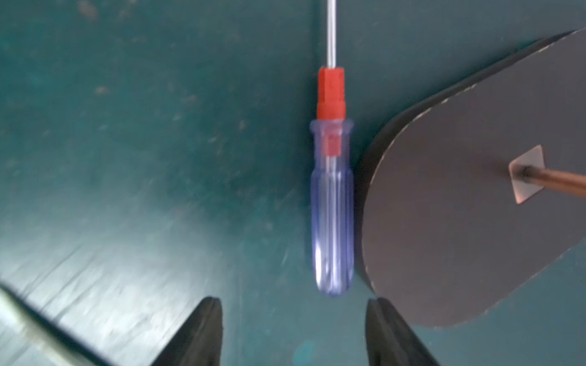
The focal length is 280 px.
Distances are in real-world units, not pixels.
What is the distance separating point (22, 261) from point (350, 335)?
0.573ft

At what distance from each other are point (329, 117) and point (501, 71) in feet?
0.355

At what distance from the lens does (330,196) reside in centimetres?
14.1

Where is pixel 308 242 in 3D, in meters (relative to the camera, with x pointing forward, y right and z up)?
(0.164, 0.009, -0.031)

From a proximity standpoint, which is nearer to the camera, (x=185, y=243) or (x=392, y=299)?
(x=185, y=243)

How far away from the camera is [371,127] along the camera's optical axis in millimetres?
162

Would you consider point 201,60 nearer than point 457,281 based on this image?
Yes

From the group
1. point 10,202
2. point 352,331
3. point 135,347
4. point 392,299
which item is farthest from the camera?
point 352,331

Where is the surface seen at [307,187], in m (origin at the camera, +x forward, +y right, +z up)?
(0.157, 0.008, -0.002)

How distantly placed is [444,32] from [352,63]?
6.4 centimetres

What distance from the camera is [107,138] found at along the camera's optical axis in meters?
0.122

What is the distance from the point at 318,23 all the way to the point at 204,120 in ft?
0.247

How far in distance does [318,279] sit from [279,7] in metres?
0.131

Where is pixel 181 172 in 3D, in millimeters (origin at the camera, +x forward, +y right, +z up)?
(135, -54, 5)

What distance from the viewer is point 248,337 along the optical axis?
16.2cm

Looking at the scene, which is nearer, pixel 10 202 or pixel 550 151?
pixel 10 202

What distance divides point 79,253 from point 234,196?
0.241 ft

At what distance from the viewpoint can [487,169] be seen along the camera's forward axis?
0.170m

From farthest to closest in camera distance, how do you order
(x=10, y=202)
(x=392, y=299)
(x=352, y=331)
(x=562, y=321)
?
(x=562, y=321)
(x=352, y=331)
(x=392, y=299)
(x=10, y=202)

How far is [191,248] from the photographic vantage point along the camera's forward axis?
5.65 inches

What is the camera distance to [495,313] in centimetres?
22.2

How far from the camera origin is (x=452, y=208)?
0.168m

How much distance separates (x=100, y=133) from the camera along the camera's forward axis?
0.121m
